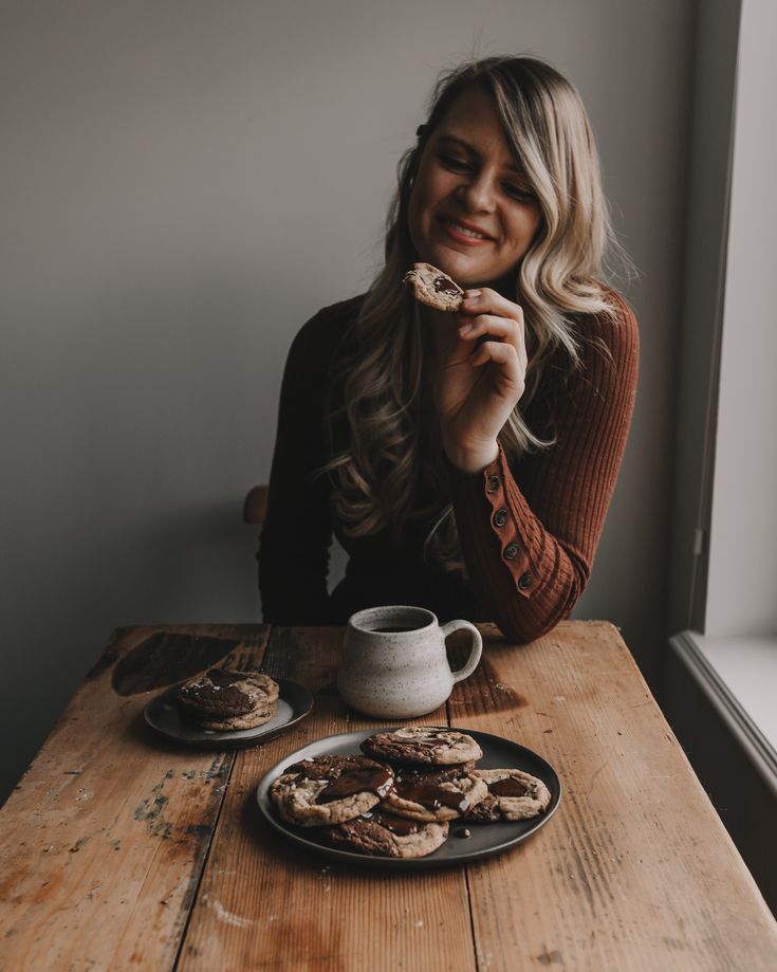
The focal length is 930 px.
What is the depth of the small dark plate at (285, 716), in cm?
99.4
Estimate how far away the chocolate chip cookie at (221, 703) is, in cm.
98.0
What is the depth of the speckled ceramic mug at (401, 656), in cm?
100.3
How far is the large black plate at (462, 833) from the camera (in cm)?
79.1
